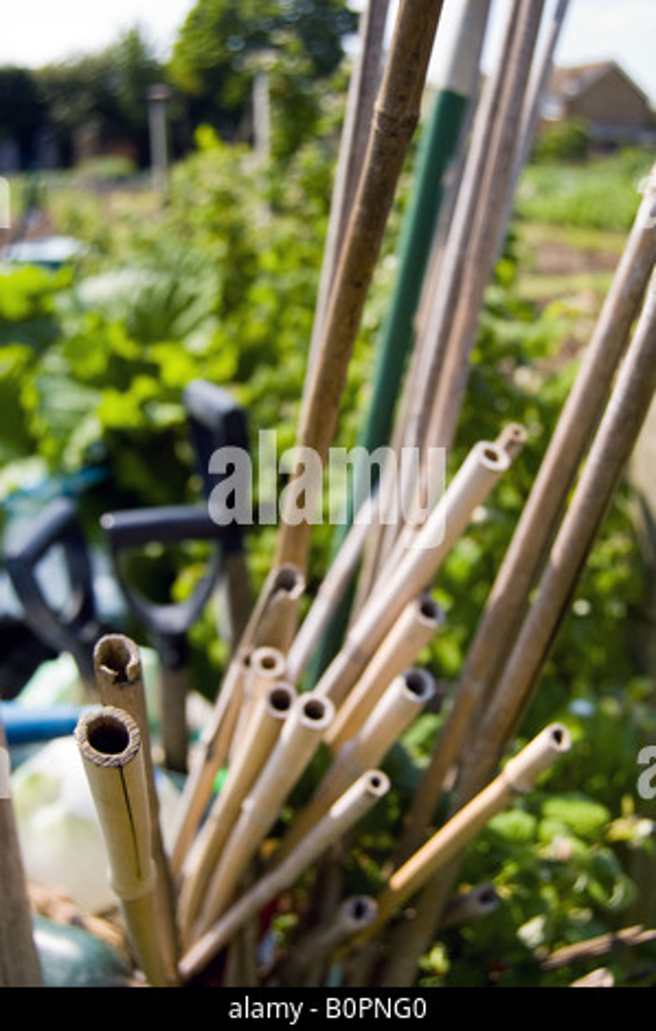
The bamboo cane at (134, 705) lies at roughly 21 inches from the camera.
